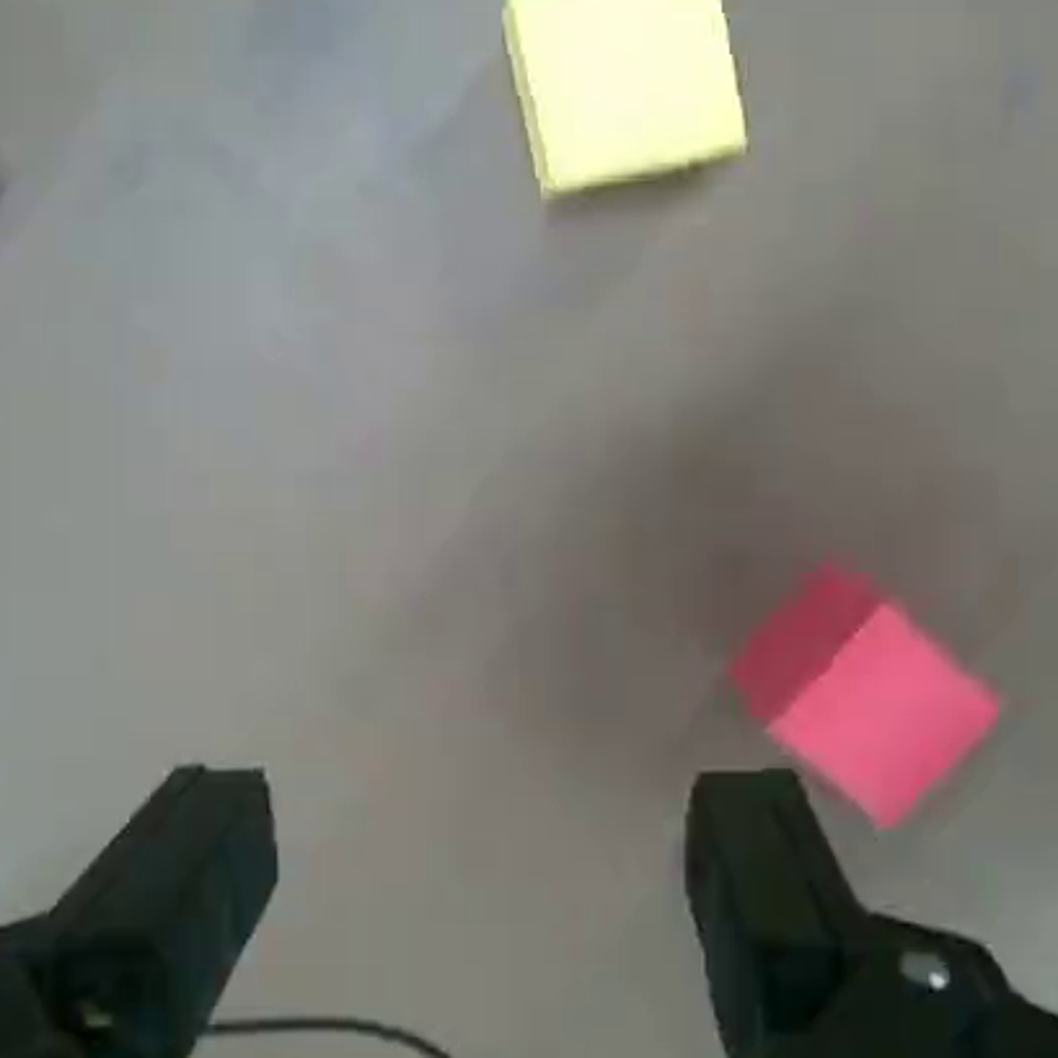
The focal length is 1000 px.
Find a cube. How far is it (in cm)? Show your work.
Pixel: (622, 55)
Endpoints: (518, 86), (729, 43)
Size in pixels = sqrt((729 - 518)**2 + (86 - 43)**2) = 215 px
Real size ~ 6.5 cm
Distance from the camera = focal length * real size / size in pixels = 1000 * 6.5 / 215 = 30.2 cm
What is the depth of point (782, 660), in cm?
36.7
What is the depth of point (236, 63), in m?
0.346
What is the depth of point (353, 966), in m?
0.415
